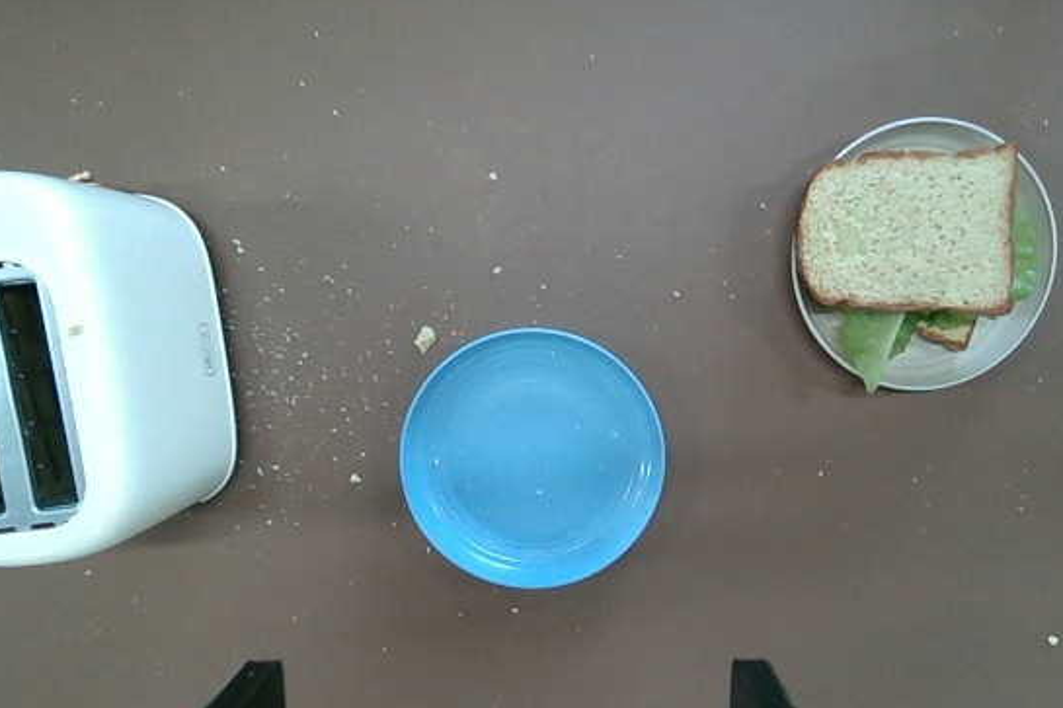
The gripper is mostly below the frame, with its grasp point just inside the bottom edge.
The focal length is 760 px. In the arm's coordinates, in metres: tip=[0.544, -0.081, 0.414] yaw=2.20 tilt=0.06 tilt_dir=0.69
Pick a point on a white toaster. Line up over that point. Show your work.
White toaster: pixel (80, 412)
Where the gripper would land: (543, 392)
Error right in the image ≈ -0.252 m
Error up in the image ≈ 0.018 m, after correcting for the viewing angle (in raw pixels, the point is below the landing spot)
Image right, in the arm's axes = (cos(yaw), sin(yaw)) = (cos(2.20), sin(2.20)) = (-0.589, 0.808)
Image up, in the arm's axes = (-sin(yaw), cos(yaw)) = (-0.808, -0.589)
Move = error right · image right + error up · image up = -0.252 · (-0.589, 0.808) + 0.018 · (-0.808, -0.589) = (0.134, -0.214) m
Goal = tip + move = (0.544, -0.081) + (0.134, -0.214) = (0.678, -0.295) m
Distance to move = √(0.134² + (-0.214)²) = 0.252 m
Lined up to begin with (within 0.02 m)? 0.252 ≥ 0.02, so no
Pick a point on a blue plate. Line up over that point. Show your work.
Blue plate: pixel (533, 441)
Where the gripper would land: (543, 392)
Error right in the image ≈ -0.008 m
Error up in the image ≈ -0.038 m
Image right, in the arm's axes = (cos(yaw), sin(yaw)) = (cos(2.20), sin(2.20)) = (-0.589, 0.808)
Image up, in the arm's axes = (-sin(yaw), cos(yaw)) = (-0.808, -0.589)
Move = error right · image right + error up · image up = -0.008 · (-0.589, 0.808) + (-0.038) · (-0.808, -0.589) = (0.035, 0.016) m
Goal = tip + move = (0.544, -0.081) + (0.035, 0.016) = (0.579, -0.065) m
Distance to move = √(0.035² + 0.016²) = 0.038 m
Lined up to begin with (within 0.02 m)? 0.038 ≥ 0.02, so no
